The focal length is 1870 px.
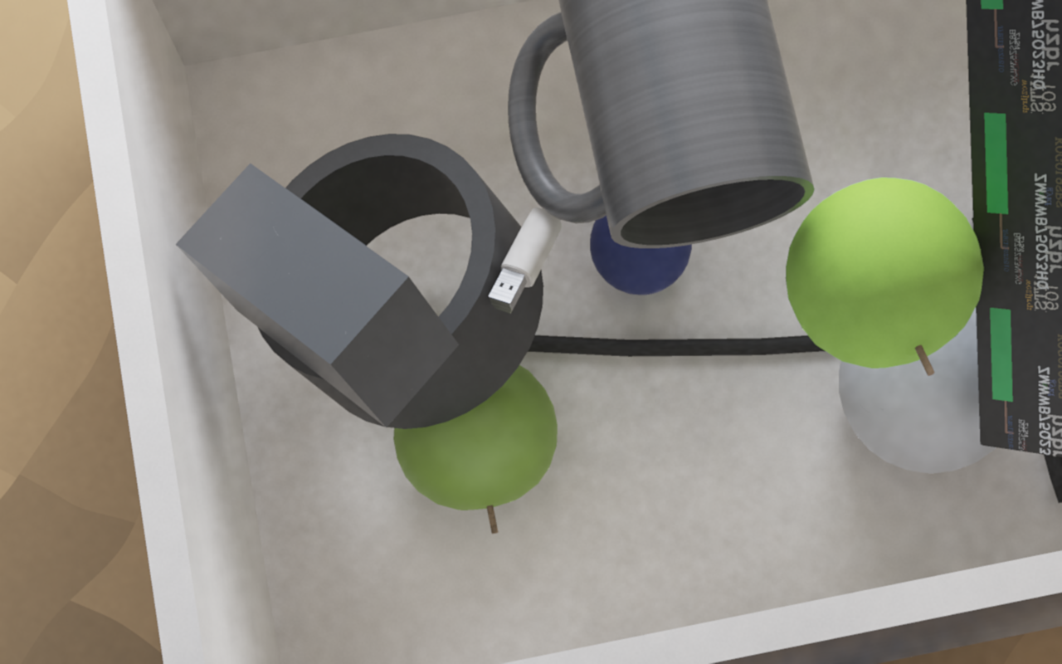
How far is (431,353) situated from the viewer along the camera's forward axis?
23.86 inches

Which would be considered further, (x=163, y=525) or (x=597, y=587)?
(x=597, y=587)

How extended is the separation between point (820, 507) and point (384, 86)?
24.2 cm

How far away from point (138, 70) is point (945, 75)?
325mm

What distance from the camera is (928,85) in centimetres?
75.5

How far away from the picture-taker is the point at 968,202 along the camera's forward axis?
74.2 centimetres

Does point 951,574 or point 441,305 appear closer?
point 951,574

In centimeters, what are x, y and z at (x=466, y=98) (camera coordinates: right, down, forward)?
(-2.6, -9.4, 75.7)

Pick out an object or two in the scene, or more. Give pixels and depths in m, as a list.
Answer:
- mug (668, 119): 0.566 m

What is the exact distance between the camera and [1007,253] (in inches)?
23.88

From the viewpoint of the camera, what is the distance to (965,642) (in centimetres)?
68.2

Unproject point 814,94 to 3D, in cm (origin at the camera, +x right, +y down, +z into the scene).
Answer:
(11.4, -9.6, 75.5)

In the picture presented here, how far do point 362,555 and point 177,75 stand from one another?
202mm

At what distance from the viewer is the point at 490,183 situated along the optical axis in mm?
747

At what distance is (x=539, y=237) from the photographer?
628 mm

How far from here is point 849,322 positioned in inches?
23.14

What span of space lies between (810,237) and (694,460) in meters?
0.147

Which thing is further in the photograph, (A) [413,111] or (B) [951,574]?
(A) [413,111]
